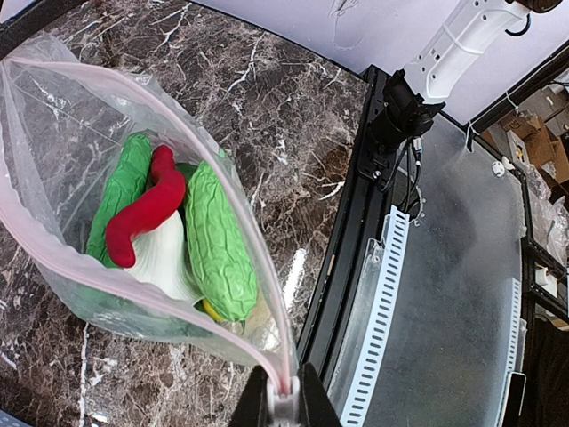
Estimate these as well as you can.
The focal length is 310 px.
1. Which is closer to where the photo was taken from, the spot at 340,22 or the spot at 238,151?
The spot at 238,151
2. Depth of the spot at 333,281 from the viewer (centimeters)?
Roughly 38.9 centimetres
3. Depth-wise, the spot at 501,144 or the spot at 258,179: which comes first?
The spot at 258,179
